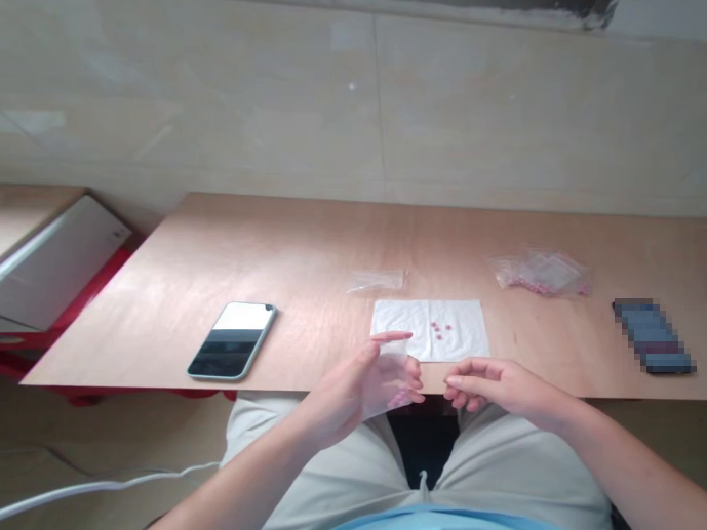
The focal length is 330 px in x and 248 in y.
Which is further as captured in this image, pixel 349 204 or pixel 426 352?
pixel 349 204

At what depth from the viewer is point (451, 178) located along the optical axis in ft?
2.169

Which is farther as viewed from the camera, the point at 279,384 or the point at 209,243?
the point at 209,243

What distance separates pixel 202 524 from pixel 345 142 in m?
0.685

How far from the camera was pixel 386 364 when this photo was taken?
0.353 meters

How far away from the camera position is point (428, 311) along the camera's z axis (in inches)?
20.21

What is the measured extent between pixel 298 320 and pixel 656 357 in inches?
21.00

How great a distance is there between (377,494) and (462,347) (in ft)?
0.829

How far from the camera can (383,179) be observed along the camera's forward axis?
27.71 inches

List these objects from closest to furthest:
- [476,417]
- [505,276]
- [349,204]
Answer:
[476,417] < [505,276] < [349,204]

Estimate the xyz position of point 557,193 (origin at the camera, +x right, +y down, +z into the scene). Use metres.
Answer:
(0.417, -0.200, 0.637)

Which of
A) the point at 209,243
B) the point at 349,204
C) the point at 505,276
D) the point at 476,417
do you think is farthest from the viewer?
the point at 349,204

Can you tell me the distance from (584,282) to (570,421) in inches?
14.97

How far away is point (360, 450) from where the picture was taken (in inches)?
16.11

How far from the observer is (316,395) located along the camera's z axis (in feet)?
0.998

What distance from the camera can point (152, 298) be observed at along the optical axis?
0.601 meters

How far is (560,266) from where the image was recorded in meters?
0.540

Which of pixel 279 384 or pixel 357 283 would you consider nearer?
pixel 279 384

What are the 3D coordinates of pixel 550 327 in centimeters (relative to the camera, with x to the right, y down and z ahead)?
(30.6, 12.7, 45.9)

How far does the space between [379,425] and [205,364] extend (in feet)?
0.898

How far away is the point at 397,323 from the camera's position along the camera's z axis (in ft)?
1.649

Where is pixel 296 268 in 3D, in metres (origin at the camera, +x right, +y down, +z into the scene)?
(-0.090, 0.011, 0.619)

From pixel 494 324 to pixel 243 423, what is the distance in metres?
0.383
